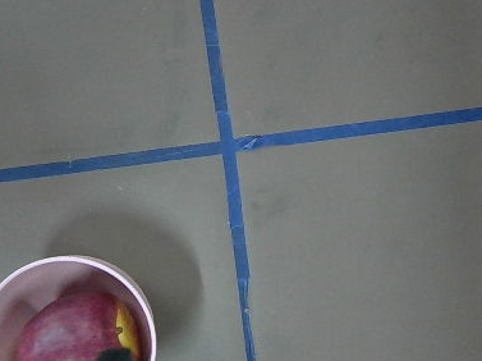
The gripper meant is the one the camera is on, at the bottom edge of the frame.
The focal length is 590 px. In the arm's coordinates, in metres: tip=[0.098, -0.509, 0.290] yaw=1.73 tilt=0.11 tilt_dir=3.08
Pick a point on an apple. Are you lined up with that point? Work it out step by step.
Apple: at (63, 341)
Spot straight below the gripper: (276, 225)
Error right in the picture ≈ -0.142 m
Error up in the picture ≈ -0.063 m
Picture right, in the arm's axes = (cos(yaw), sin(yaw)) = (cos(1.73), sin(1.73)) = (-0.159, 0.987)
Picture up, in the arm's axes = (-sin(yaw), cos(yaw)) = (-0.987, -0.159)
Move = error right · picture right + error up · picture up = -0.142 · (-0.159, 0.987) + (-0.063) · (-0.987, -0.159) = (0.085, -0.130) m
New position = tip + move = (0.098, -0.509) + (0.085, -0.130) = (0.183, -0.639) m
Length of the move = √(0.085² + (-0.130)²) = 0.155 m
Lined up (within 0.02 m)? 0.155 ≥ 0.02, so no
